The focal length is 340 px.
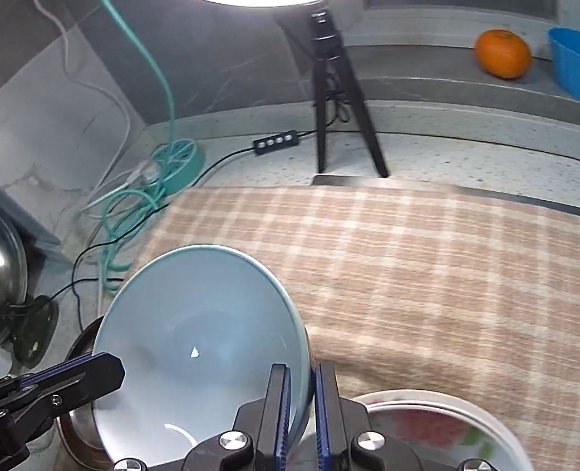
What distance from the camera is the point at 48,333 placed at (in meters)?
0.44

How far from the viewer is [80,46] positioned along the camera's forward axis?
0.47 m

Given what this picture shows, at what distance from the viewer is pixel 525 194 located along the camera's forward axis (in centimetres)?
33.4

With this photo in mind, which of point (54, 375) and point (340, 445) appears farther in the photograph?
point (54, 375)

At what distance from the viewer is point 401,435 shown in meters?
0.17

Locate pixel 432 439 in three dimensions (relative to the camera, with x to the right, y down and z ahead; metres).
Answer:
(0.085, 0.119, 0.165)

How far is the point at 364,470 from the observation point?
0.07m

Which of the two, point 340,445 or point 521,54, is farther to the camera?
point 521,54

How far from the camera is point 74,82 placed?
18.85 inches

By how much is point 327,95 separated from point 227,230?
194mm

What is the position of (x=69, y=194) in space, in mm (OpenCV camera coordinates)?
(-383, -84, 510)

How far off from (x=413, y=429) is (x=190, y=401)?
129 mm

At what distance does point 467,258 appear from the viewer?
27.7cm

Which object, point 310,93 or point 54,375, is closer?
point 54,375

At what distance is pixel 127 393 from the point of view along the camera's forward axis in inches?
5.58

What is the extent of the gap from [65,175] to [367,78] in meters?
0.50

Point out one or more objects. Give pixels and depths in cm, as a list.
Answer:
- flowered plate (439,432): 16.3 cm

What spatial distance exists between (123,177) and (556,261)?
2.189ft
